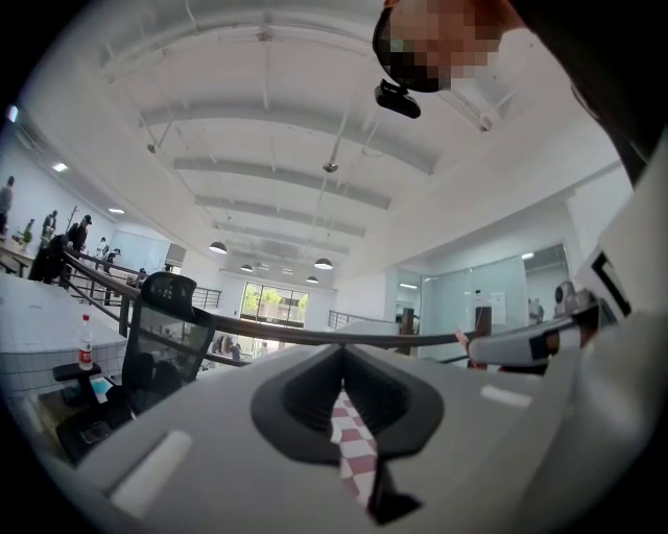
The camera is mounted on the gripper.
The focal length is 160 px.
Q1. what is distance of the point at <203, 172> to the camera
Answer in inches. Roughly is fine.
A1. I'd estimate 108 inches.

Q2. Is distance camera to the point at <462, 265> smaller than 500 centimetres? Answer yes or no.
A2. Yes

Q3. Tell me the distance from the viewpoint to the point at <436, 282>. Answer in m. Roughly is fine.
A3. Roughly 4.00 metres.

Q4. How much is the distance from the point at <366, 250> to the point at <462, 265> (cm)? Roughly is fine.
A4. Looks like 261 centimetres.

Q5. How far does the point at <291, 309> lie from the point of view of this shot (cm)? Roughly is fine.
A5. Roughly 568 centimetres.

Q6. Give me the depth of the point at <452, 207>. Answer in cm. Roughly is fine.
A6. Looks like 191 centimetres.

